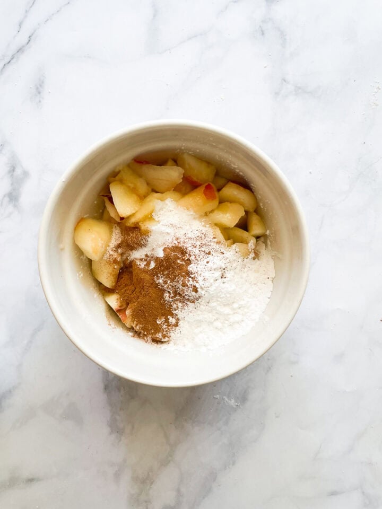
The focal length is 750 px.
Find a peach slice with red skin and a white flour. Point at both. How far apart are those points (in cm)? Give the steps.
Peach slice with red skin: at (201, 199), depth ≈ 47.7 cm
White flour: at (214, 280), depth ≈ 46.8 cm
Gap in the image plane ≈ 5.2 cm
Depth gap = 47.7 − 46.8 = 0.9 cm
Total distance = √(gap in the image plane² + depth gap²) = √(5.2² + 0.9²) = 5.3 cm
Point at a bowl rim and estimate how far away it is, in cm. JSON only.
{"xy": [135, 129], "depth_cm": 45.0}
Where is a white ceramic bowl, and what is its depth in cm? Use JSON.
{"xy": [80, 281], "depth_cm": 48.1}
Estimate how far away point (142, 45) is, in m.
0.52
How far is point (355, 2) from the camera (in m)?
0.53
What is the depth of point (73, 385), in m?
0.53
